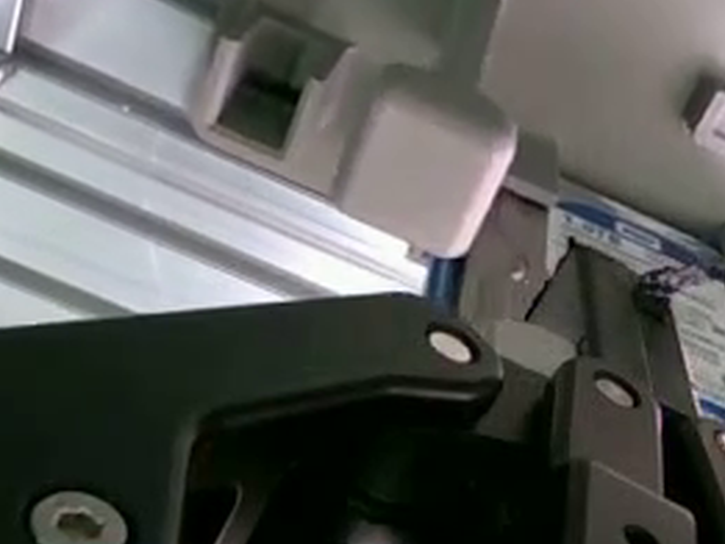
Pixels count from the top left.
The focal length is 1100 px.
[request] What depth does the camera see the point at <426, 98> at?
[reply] approximately 20.7 centimetres
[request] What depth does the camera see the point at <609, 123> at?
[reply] approximately 34.1 centimetres
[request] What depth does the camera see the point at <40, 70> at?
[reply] approximately 37.3 centimetres
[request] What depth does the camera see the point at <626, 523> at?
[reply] approximately 9.1 centimetres
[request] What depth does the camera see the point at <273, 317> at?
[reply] approximately 10.7 centimetres
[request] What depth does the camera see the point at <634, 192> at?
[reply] approximately 34.9 centimetres
